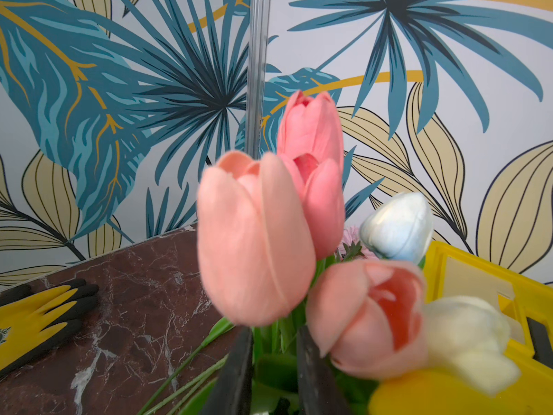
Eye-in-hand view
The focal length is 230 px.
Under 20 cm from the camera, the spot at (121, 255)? no
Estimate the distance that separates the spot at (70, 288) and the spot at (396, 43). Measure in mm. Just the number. 663
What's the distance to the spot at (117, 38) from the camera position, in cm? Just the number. 40.5
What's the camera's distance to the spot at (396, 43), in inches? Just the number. 15.1
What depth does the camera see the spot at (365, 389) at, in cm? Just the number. 6.9
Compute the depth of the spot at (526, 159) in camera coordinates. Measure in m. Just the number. 0.313
